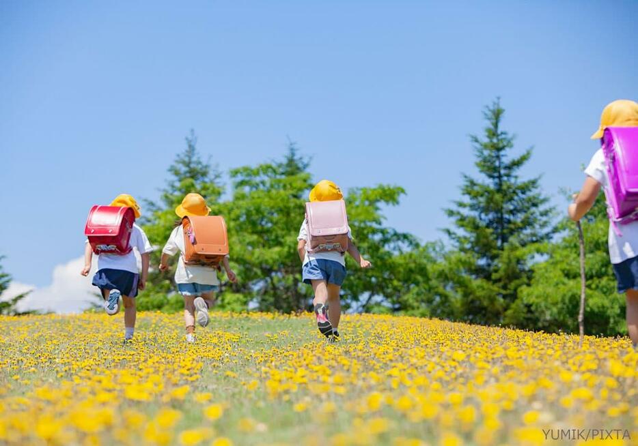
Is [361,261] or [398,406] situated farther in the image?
[361,261]

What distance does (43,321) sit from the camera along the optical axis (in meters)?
15.6

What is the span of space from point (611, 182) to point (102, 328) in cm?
1086

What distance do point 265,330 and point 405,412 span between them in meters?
8.41

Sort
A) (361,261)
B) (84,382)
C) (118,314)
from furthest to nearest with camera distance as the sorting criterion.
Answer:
(118,314), (361,261), (84,382)

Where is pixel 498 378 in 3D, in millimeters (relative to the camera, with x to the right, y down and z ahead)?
(1267, 1098, 4441)

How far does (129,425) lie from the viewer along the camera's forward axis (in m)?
3.27

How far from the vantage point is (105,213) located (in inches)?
342

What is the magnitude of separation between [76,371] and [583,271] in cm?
491

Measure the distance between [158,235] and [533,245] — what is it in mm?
18247

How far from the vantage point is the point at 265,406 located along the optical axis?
4160 mm

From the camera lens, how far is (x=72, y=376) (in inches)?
231

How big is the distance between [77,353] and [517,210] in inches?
1204

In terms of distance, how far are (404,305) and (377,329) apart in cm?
2362

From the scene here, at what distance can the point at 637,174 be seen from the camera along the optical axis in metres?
5.24

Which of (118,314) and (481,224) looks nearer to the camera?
(118,314)

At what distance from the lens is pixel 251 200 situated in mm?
28984

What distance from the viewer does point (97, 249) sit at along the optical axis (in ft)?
28.8

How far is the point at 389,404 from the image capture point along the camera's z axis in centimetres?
386

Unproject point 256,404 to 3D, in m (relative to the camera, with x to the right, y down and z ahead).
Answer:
(-0.42, 1.22, 4.21)

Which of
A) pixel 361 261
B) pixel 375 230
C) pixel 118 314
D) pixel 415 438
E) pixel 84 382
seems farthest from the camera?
pixel 375 230

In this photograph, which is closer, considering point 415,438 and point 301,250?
point 415,438

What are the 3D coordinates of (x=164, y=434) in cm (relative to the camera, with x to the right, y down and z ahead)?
(-69, 95, 282)
